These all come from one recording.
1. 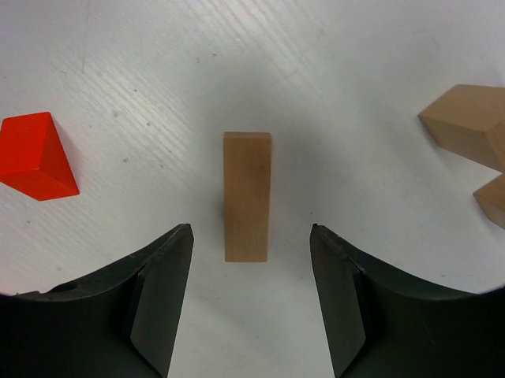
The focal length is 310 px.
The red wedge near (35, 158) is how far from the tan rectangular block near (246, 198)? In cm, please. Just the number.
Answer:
10.8
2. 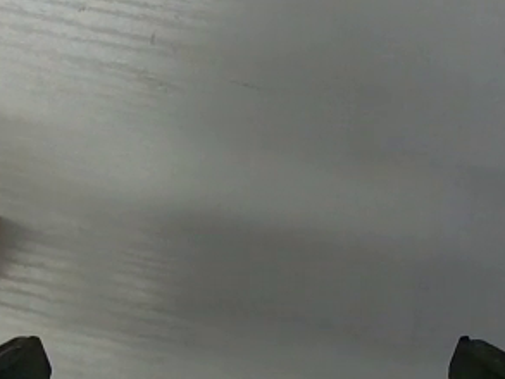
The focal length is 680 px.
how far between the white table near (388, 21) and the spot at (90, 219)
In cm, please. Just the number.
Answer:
9.2
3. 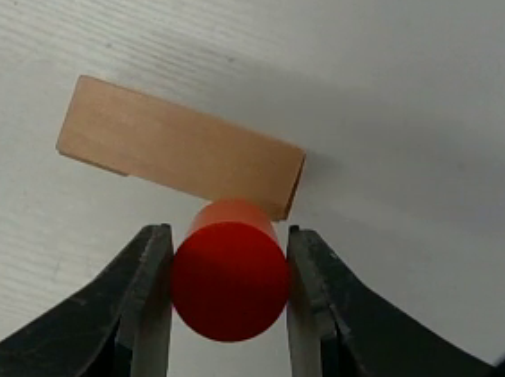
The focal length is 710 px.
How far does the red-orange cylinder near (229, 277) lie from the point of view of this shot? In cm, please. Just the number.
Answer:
13.9
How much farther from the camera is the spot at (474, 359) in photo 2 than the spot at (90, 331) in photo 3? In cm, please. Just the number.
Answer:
4.1
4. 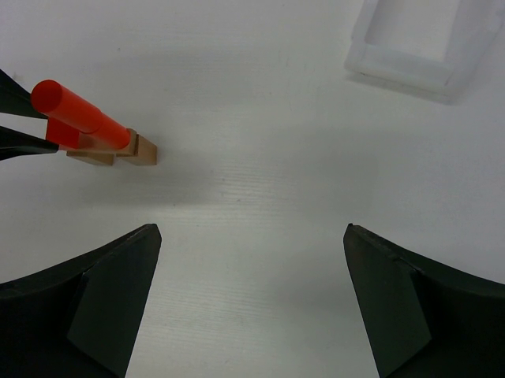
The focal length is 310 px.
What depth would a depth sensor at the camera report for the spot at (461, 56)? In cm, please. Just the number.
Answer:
31.4
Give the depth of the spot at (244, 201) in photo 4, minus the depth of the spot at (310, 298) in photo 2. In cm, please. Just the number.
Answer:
16.6
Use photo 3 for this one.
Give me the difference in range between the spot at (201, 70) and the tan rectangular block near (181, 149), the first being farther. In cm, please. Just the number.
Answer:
5.8
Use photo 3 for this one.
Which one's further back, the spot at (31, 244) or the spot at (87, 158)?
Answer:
spot at (31, 244)
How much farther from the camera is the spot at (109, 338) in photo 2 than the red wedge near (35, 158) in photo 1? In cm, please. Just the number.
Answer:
3.5
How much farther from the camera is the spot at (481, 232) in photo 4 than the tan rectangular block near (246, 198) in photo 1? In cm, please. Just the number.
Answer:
15.5
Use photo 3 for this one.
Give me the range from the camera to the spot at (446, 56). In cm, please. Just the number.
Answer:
28.1
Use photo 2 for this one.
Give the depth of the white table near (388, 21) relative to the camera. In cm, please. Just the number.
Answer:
17.4
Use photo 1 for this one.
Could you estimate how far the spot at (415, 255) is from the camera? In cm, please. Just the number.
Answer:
19.9
